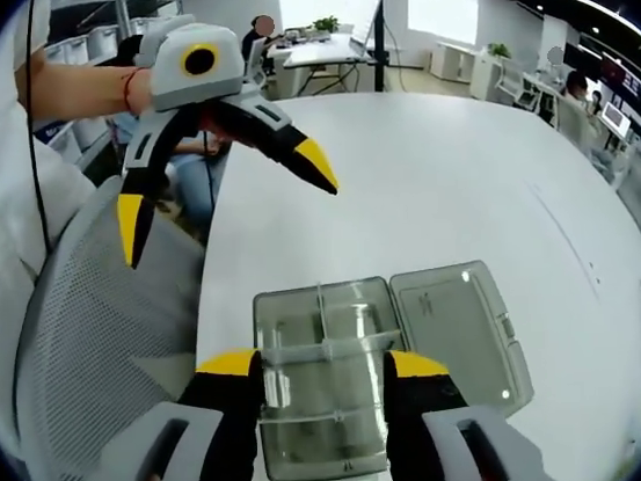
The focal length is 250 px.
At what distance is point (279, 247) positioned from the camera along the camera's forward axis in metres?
0.290

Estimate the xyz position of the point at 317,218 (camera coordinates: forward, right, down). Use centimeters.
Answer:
(31.5, -0.5, -2.8)

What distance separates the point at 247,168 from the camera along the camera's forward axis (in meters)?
0.404

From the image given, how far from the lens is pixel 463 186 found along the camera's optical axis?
343 mm

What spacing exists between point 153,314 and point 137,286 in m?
0.035

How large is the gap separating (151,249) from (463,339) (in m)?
0.329

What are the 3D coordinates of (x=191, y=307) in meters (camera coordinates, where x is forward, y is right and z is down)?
(0.257, -0.154, 0.080)

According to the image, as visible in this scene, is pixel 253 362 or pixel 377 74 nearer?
pixel 253 362

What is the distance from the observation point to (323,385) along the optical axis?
18.9cm

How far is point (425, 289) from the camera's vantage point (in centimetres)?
21.2

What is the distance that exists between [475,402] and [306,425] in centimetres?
14.7

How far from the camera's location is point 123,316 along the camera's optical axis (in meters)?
0.182

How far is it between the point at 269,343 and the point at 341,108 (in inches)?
21.87

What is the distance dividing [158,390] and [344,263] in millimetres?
252

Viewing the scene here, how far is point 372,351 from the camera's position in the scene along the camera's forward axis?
205 millimetres

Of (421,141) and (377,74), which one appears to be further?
(377,74)

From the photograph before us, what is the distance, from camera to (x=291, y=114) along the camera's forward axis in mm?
548

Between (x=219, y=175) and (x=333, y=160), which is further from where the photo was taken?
(x=219, y=175)

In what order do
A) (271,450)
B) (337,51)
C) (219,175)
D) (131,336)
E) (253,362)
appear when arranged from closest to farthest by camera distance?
(253,362) < (271,450) < (131,336) < (337,51) < (219,175)

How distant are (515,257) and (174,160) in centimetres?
119.3

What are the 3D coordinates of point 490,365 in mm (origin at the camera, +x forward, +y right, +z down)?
(161, 154, 113)

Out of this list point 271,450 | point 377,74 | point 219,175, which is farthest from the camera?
point 219,175

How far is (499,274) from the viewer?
24.1 cm
